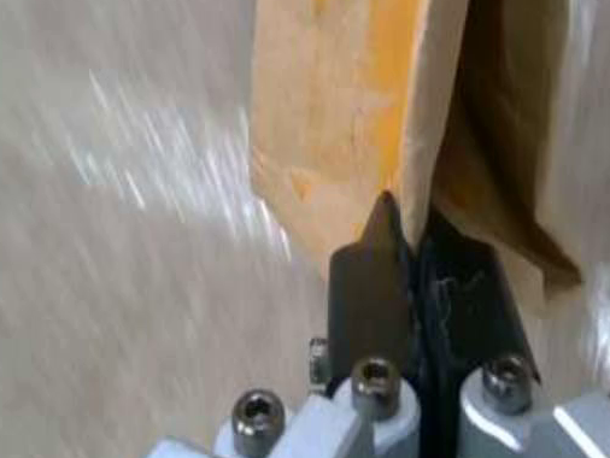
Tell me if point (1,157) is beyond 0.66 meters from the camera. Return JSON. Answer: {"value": false}
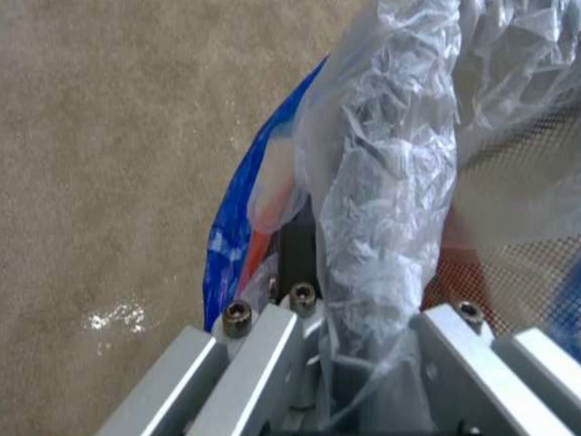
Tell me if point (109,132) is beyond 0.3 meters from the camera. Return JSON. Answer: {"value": true}
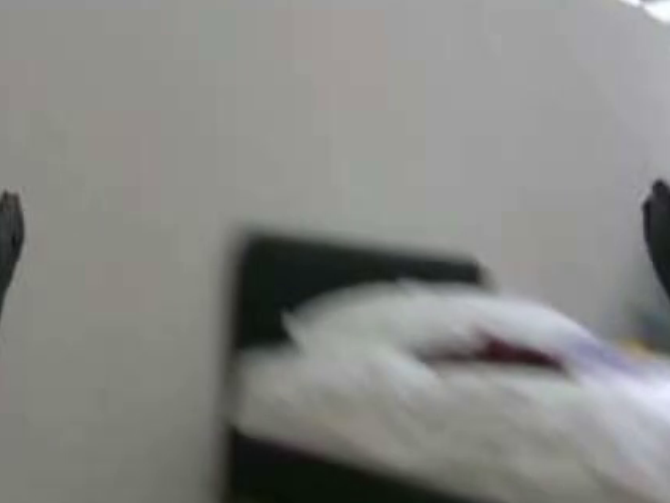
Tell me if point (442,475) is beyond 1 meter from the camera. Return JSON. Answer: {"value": true}
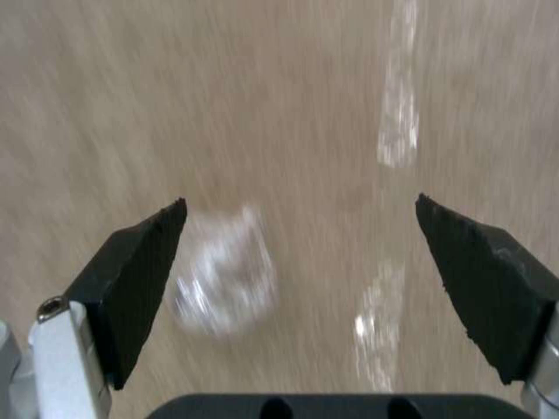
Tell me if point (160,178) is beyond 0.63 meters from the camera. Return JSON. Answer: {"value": false}
